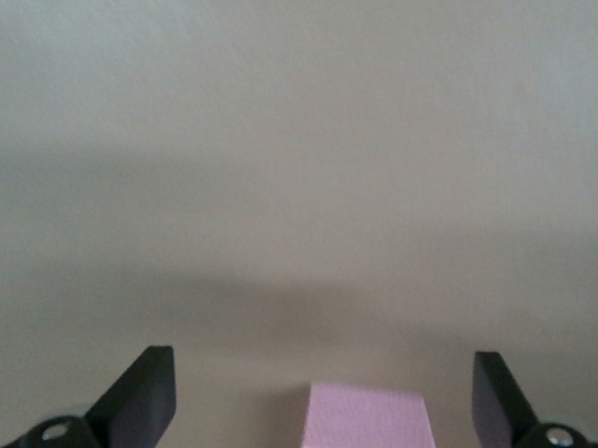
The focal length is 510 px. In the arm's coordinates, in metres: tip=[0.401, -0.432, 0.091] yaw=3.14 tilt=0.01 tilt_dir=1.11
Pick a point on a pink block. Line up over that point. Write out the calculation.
Pink block: at (367, 442)
Where the gripper would land: (338, 286)
Gap right in the image ~ 0.014 m
Gap up in the image ~ -0.057 m
Image right, in the arm's axes = (cos(yaw), sin(yaw)) = (cos(3.14), sin(3.14)) = (-1.000, 0.002)
Image up, in the arm's axes = (-sin(yaw), cos(yaw)) = (-0.002, -1.000)
Move = gap right * image right + gap up * image up = 0.014 * (-1.000, 0.002) + (-0.057) * (-0.002, -1.000) = (-0.014, 0.057) m
New position = tip + move = (0.401, -0.432) + (-0.014, 0.057) = (0.387, -0.375) m
Length of the move = sqrt((-0.014)**2 + 0.057**2) = 0.059 m
Already lined up (within 0.02 m)? 0.059 >= 0.02, so no
